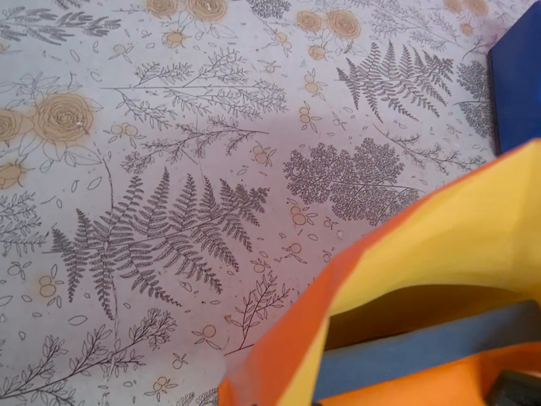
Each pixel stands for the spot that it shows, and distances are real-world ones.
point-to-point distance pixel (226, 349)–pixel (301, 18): 30.9 cm
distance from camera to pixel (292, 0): 35.5 cm
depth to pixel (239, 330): 21.6 cm
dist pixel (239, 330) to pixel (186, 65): 21.5 cm
